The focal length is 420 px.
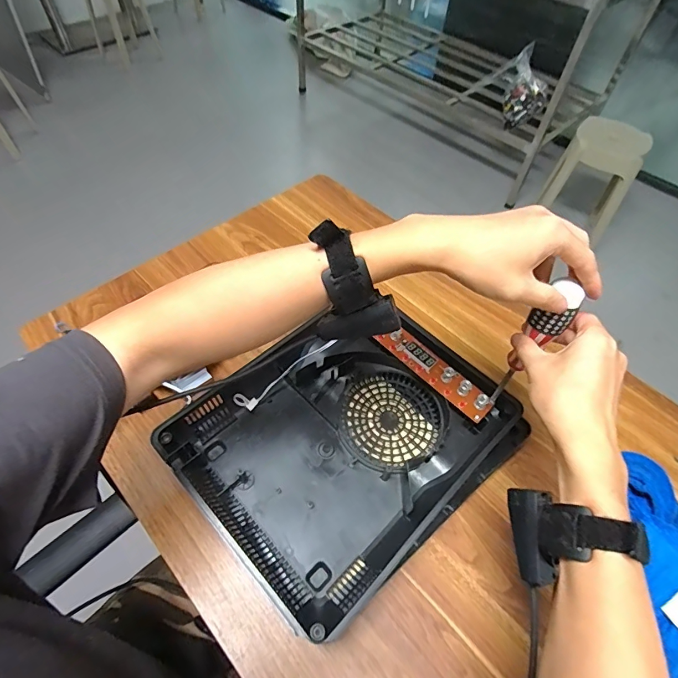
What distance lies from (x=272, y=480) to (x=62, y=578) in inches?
11.50

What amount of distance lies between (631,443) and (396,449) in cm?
31.2

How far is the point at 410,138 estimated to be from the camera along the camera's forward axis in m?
2.17

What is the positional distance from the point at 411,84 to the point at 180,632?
241.5 centimetres

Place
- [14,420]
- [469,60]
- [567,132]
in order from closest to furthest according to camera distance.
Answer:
1. [14,420]
2. [567,132]
3. [469,60]

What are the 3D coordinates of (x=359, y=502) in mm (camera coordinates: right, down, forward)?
(22, 181, 462)

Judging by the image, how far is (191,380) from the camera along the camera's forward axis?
55.3 cm

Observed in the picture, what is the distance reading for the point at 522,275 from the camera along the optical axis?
12.58 inches

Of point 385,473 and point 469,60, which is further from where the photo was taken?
point 469,60

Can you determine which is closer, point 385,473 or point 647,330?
point 385,473

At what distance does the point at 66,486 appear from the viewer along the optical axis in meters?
0.29

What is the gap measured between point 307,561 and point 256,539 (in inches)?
2.28

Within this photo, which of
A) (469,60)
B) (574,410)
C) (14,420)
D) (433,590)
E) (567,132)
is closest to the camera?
(14,420)

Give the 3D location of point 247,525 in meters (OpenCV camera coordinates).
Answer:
(-0.098, 0.200, 0.445)

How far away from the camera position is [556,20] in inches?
71.01

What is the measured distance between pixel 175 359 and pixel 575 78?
2464 millimetres

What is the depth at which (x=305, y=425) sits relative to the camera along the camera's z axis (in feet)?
1.68

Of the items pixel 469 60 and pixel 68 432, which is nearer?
pixel 68 432

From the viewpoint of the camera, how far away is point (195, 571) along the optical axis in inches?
17.23

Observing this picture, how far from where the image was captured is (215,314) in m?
0.32

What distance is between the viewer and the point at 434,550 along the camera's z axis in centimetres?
45.3

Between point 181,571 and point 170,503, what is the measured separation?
0.07 meters

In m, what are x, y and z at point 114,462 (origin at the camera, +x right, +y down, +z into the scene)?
(-0.269, 0.148, 0.500)
